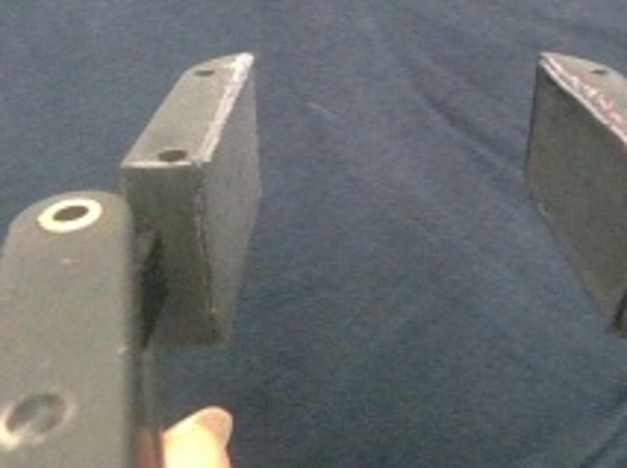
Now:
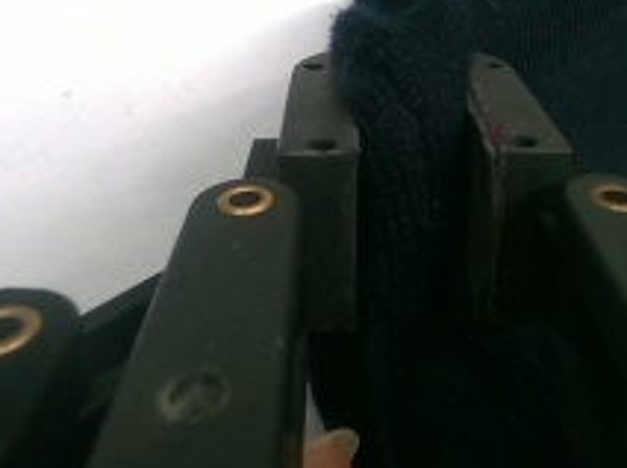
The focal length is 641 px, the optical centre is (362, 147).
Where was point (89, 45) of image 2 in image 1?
out of view
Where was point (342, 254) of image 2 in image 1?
on the gripper
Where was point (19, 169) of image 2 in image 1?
out of view
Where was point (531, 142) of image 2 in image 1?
on the gripper
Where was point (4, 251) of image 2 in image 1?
out of view
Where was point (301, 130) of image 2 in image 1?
on the gripper
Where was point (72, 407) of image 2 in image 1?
on the gripper
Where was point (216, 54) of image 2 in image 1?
out of view
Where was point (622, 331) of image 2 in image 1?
on the gripper
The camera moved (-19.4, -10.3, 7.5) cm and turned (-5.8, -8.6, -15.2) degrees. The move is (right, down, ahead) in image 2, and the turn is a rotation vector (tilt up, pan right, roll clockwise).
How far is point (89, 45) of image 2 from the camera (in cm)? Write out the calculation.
In image 1: out of view, so can't triangulate
Depth by eye ~ 12.3 cm
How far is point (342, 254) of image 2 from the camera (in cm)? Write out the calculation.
In image 1: it moves with the camera, so can't triangulate
Depth by eye ~ 8.6 cm
